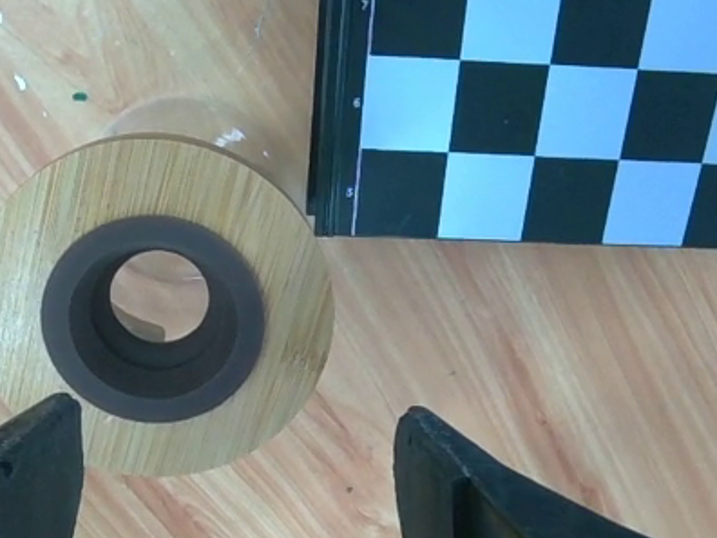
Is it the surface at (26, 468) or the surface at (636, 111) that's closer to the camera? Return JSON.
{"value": "surface at (26, 468)"}

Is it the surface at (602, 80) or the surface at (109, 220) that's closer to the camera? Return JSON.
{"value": "surface at (109, 220)"}

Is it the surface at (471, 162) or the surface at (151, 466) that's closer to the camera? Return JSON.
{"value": "surface at (151, 466)"}

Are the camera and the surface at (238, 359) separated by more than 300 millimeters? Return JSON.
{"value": false}

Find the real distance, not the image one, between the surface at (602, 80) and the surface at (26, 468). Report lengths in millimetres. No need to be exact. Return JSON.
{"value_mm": 278}

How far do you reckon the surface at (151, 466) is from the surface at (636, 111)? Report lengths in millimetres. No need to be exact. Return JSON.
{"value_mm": 235}

